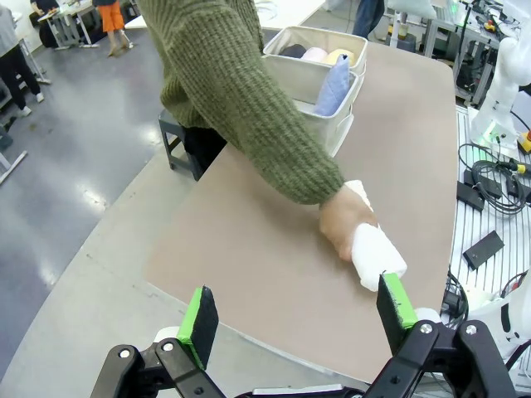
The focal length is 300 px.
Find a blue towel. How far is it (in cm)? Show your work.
Location: (334, 90)
Opposite edges: (324, 81), (347, 92)
Apparent size = √((347 - 324)² + (92 - 81)²) = 25 px
Physical size ≈ 5.9 cm
Distance = focal length · physical size / apparent size = 300 · 5.9 / 25 = 70.8 cm
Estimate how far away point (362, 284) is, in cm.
48.4
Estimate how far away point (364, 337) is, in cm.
47.7
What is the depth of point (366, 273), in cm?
47.5
